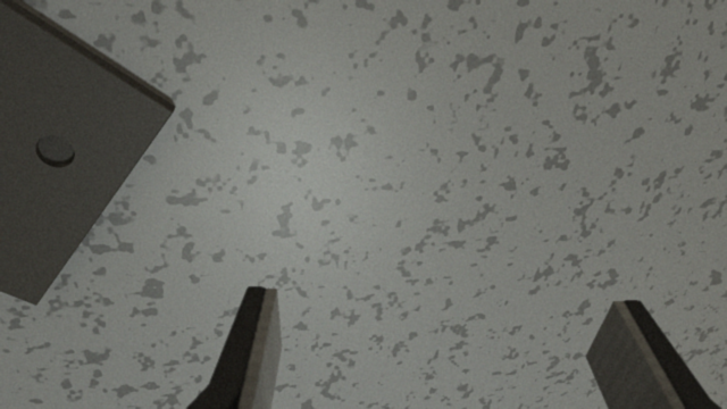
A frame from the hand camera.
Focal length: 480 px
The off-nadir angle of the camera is 31 deg.
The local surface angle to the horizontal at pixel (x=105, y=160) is 0 deg.
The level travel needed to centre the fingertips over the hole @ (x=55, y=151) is 12 cm.
